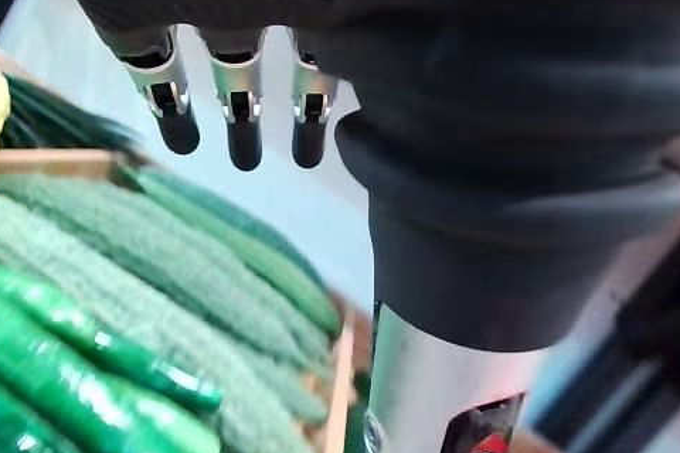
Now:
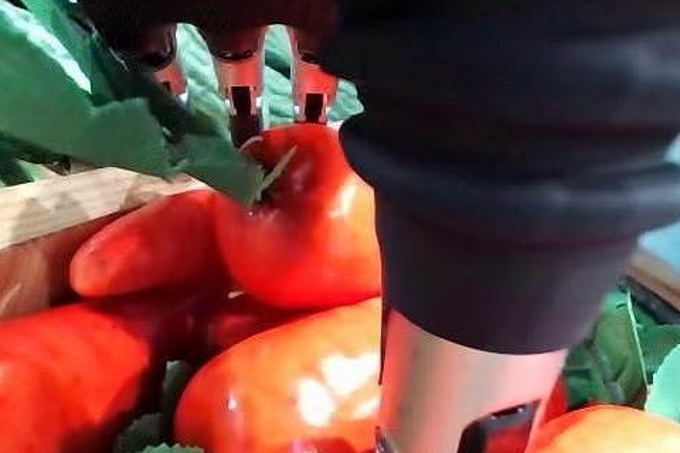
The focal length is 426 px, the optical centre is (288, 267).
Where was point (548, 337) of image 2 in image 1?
on the gripper
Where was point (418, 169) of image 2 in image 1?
on the gripper
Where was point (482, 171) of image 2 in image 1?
on the gripper
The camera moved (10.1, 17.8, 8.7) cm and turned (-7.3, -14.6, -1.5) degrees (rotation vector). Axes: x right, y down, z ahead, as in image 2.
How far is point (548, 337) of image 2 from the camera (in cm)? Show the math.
Match in image 1: it moves with the camera, so can't triangulate
Estimated depth ≈ 6.8 cm
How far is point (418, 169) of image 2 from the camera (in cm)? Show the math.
Match in image 1: it moves with the camera, so can't triangulate
Estimated depth ≈ 6.0 cm
